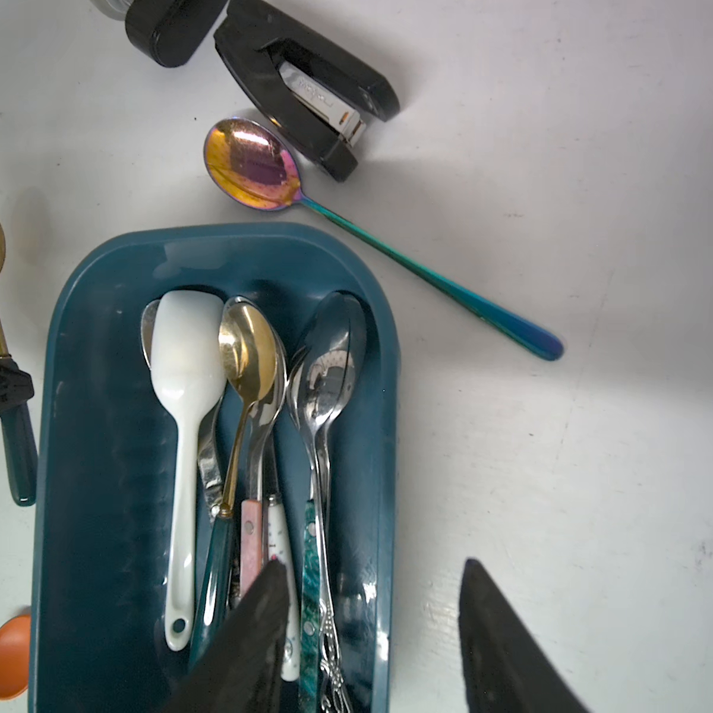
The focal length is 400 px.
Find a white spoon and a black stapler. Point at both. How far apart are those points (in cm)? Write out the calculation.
White spoon: at (188, 377), depth ≈ 20.9 cm
Black stapler: at (259, 38), depth ≈ 20.0 cm
Difference across the image ≈ 16.4 cm
Depth difference = 20.9 - 20.0 = 0.9 cm
Distance = √(difference across the image² + depth difference²) = √(16.4² + 0.9²) = 16.4 cm
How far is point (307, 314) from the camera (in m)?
0.215
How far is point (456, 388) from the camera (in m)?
0.194
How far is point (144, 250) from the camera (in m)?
0.178
